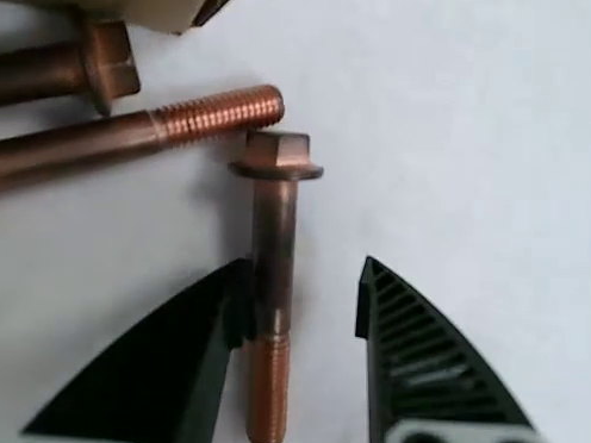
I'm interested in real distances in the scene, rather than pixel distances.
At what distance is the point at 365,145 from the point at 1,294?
0.105m

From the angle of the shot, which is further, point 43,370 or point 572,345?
point 572,345

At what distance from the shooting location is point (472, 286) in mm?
175

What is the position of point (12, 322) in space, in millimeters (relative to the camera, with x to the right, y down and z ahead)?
(-68, 24, 130)

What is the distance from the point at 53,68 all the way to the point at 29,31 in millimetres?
17

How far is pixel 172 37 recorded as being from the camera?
14.0 cm

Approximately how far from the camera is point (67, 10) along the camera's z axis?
0.126m

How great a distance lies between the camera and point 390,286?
0.401 ft

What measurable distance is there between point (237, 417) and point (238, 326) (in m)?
0.038

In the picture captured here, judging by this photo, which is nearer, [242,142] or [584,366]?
[242,142]

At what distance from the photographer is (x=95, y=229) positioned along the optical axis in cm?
13.6

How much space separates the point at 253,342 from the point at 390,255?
0.050m

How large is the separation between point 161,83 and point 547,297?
0.143 metres

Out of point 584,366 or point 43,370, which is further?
point 584,366

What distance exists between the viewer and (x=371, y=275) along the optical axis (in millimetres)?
128

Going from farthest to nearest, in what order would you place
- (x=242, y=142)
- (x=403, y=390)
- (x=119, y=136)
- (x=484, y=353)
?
1. (x=484, y=353)
2. (x=242, y=142)
3. (x=119, y=136)
4. (x=403, y=390)

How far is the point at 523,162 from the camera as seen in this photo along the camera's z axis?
183 mm

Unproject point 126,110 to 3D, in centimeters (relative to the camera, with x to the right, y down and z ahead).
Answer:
(-4.4, -2.9, 13.8)

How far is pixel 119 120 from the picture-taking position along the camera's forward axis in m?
0.126

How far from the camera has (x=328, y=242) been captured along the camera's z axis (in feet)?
0.516

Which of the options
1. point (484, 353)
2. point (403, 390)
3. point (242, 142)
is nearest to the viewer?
point (403, 390)

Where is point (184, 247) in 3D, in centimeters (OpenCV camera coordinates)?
(-3.0, 0.7, 14.3)

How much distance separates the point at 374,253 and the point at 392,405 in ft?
0.251
